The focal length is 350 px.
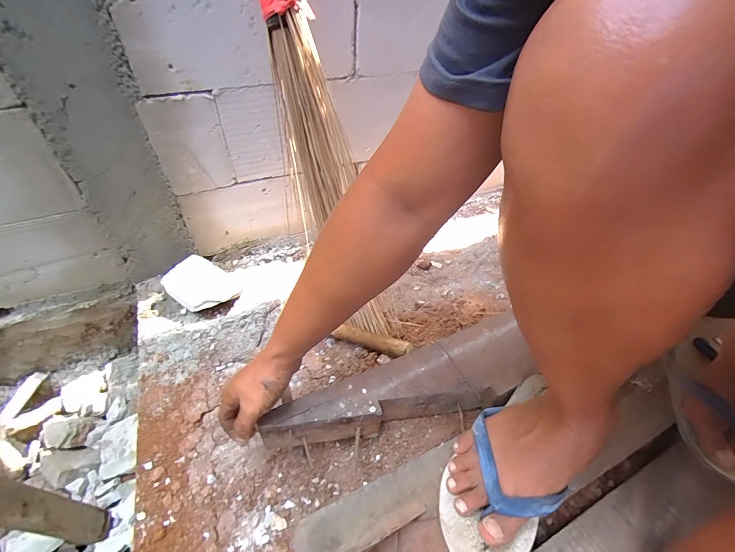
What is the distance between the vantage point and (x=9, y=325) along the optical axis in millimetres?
809

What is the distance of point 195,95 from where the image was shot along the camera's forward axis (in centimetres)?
66.8

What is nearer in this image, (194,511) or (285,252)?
(194,511)

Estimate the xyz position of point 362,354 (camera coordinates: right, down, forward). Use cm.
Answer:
(-0.8, 13.8, 61.1)

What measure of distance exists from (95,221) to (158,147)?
0.22 m

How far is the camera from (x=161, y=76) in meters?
0.64

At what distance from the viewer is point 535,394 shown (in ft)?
1.55

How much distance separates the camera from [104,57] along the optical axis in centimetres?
58.4

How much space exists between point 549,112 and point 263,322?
71.9cm

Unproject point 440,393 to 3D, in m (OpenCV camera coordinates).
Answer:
(0.101, 0.163, 0.480)

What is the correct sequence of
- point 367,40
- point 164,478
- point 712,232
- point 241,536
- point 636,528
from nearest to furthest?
1. point 712,232
2. point 636,528
3. point 241,536
4. point 164,478
5. point 367,40

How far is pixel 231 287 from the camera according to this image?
888 millimetres

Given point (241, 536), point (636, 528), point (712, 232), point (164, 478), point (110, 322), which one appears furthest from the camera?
point (110, 322)

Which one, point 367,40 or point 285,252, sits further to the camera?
point 285,252

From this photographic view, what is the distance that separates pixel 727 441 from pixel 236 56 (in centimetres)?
97.6

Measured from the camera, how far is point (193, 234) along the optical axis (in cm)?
86.4

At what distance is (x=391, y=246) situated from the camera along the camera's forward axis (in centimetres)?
30.2

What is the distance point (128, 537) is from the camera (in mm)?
688

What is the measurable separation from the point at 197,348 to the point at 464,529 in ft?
1.96

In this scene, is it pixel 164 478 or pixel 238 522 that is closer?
pixel 238 522

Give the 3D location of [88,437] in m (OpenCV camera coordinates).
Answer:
(-0.674, 0.389, 0.838)

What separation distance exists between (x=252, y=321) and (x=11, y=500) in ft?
1.46

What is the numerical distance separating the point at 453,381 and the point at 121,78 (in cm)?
75.1
